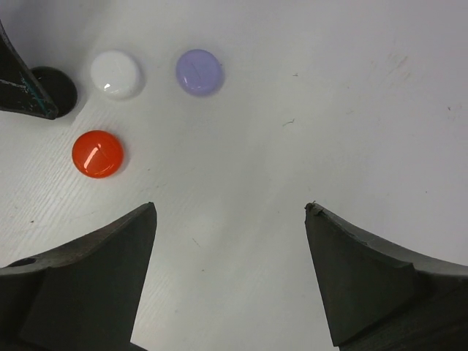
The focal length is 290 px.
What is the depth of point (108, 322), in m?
0.09
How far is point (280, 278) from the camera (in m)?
0.34
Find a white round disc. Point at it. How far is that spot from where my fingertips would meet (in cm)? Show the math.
Where the fingertips would meet: pixel (230, 208), depth ≈ 14.9 cm
White round disc: pixel (115, 74), depth ≈ 29.2 cm
Forward = object depth − fingertip depth = 29.2 − 14.9 = 14.3 cm
Right of the fingertips ≈ -12.0 cm
Down from the fingertips ≈ -12.1 cm
Distance = √(forward² + right² + down²) = √(14.3² + (-12.0)² + (-12.1)²) = 22.2 cm
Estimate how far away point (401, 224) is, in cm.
37.4
